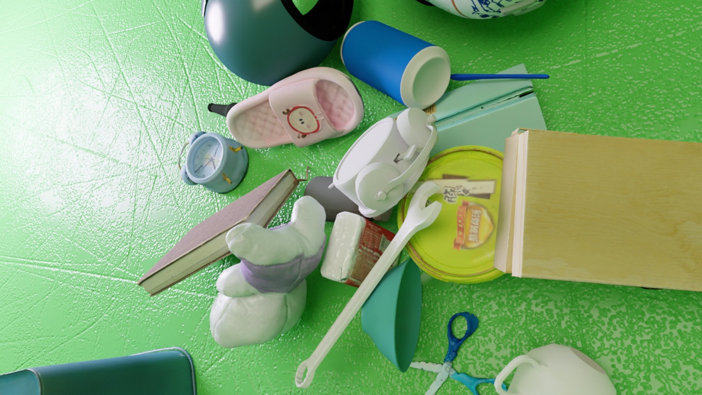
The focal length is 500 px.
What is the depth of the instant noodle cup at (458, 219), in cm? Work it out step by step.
Endpoints: (458, 146), (458, 283)
Real size ≈ 15.0 cm
Size in the image = 283 − 146 = 137 px
Distance from the camera = focal length × real size ÷ size in the image = 500 × 15.0 ÷ 137 = 54.7 cm
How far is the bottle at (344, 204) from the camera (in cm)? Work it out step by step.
Endpoints: (309, 180), (385, 221)
Real size ≈ 11.0 cm
Size in the image = √((385 − 309)² + (221 − 180)²) = 86 px
Distance from the camera = focal length × real size ÷ size in the image = 500 × 11.0 ÷ 86 = 64.0 cm
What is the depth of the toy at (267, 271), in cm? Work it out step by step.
Endpoints: (297, 199), (267, 341)
Real size ≈ 16.8 cm
Size in the image = √((297 − 267)² + (341 − 199)²) = 145 px
Distance from the camera = focal length × real size ÷ size in the image = 500 × 16.8 ÷ 145 = 57.9 cm
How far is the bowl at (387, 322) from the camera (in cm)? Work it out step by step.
Endpoints: (408, 258), (401, 371)
Real size ≈ 12.3 cm
Size in the image = √((408 − 401)² + (371 − 258)²) = 113 px
Distance from the camera = focal length × real size ÷ size in the image = 500 × 12.3 ÷ 113 = 54.4 cm
